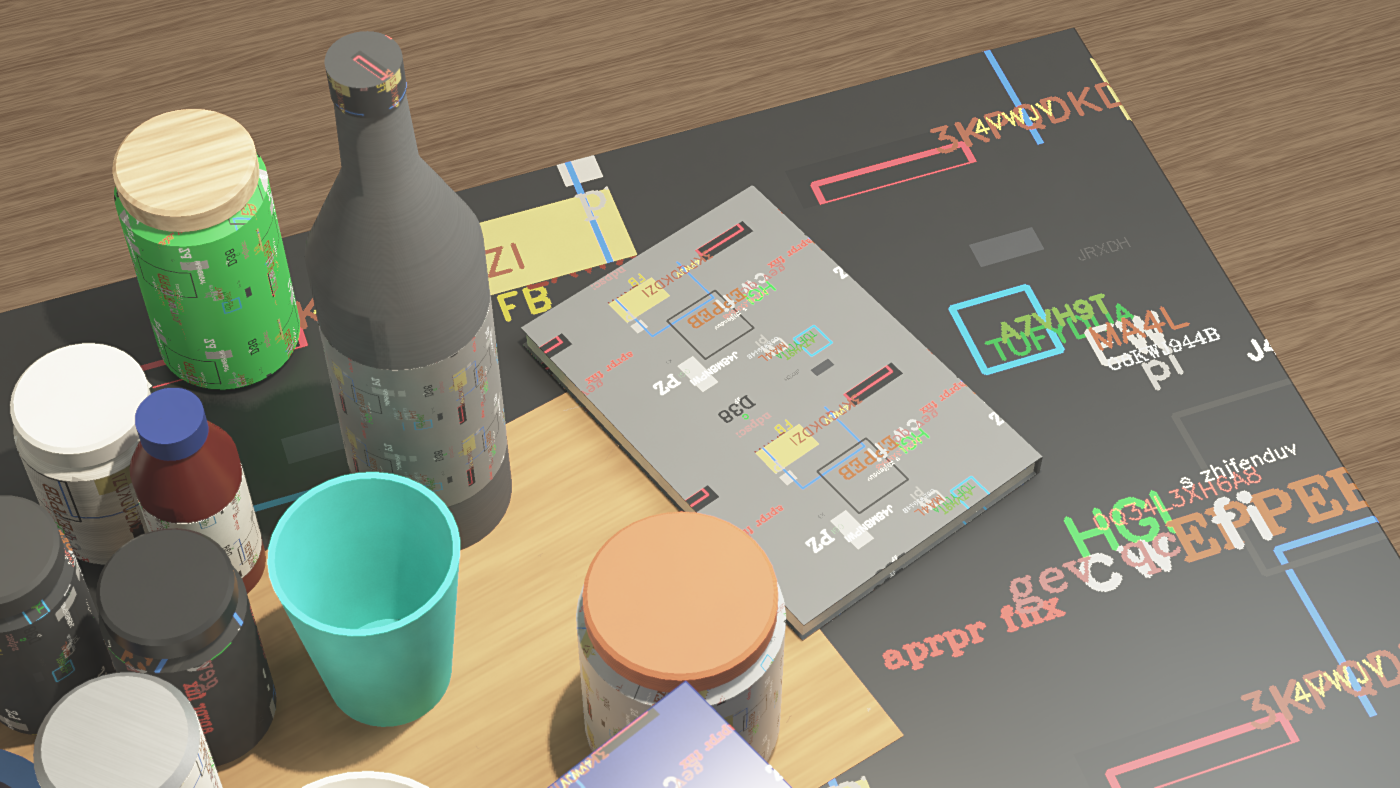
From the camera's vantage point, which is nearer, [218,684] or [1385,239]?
[218,684]

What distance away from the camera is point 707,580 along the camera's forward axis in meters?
1.014

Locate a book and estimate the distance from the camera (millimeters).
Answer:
(781, 404), 1189 millimeters

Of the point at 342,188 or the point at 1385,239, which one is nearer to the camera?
the point at 342,188

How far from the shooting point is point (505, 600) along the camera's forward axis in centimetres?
114.2

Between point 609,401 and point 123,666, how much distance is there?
284 millimetres

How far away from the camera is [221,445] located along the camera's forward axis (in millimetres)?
1076

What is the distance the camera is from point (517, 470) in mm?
1185

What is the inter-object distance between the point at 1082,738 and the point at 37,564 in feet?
1.533

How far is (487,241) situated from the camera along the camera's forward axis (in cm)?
127.0

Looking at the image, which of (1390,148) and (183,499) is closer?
(183,499)

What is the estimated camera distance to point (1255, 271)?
7.092 ft

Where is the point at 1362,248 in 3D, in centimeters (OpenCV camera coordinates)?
(59.6, -13.1, 217.7)

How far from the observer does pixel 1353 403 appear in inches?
81.77

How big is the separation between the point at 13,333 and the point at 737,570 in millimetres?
439

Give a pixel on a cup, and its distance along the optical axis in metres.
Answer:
(369, 581), 1.109 metres

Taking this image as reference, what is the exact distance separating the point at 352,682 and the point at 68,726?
0.137 meters

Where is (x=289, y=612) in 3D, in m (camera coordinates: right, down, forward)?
(-0.173, 0.092, 1.022)

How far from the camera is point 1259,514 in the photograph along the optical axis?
117.0cm
